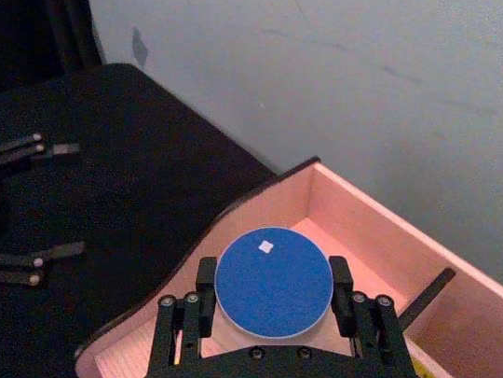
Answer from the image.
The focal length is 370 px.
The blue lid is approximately 4.5cm in width.
